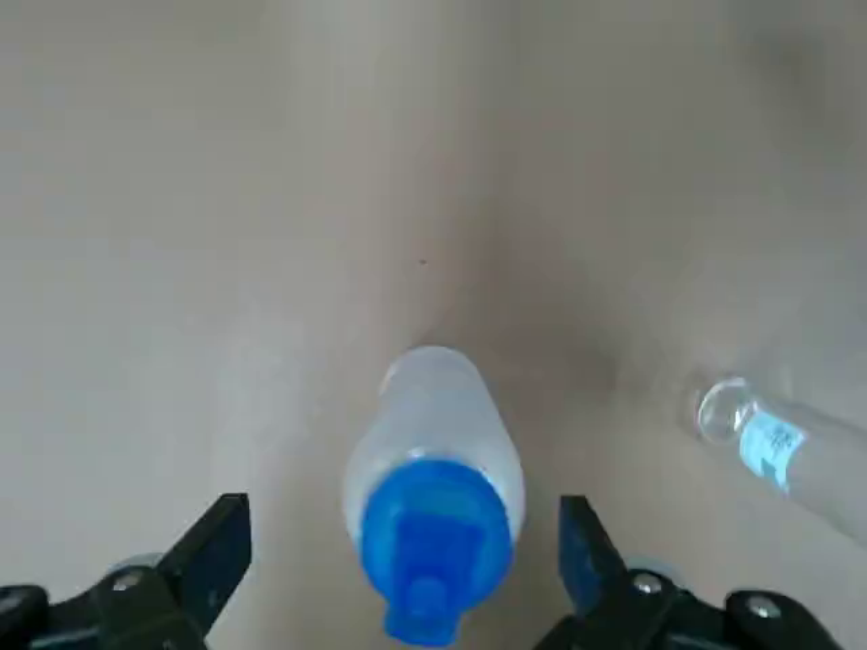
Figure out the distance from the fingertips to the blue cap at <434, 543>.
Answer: Roughly 0.014 m
